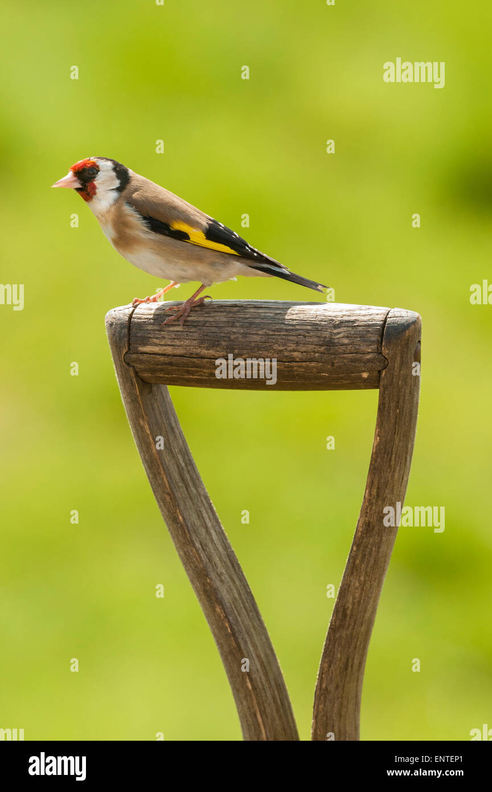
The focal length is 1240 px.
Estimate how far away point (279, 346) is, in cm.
45.2
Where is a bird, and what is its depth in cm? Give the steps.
Pixel: (166, 233)
Endpoints: (64, 176), (323, 290)
Span in the image = sqrt((323 - 64)**2 + (290 - 176)**2) = 283 px
Actual span ~ 11.7 cm
Depth = focal length * actual span / span in the image = 1240 * 11.7 / 283 = 51.3 cm
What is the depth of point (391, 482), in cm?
45.3
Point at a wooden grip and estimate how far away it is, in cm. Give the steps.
Pixel: (258, 345)
Endpoints: (106, 319), (379, 347)
Span in the image = sqrt((379 - 106)**2 + (347 - 319)**2) = 274 px
Actual span ~ 10.2 cm
Depth = focal length * actual span / span in the image = 1240 * 10.2 / 274 = 46.2 cm
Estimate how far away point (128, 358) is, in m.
0.478
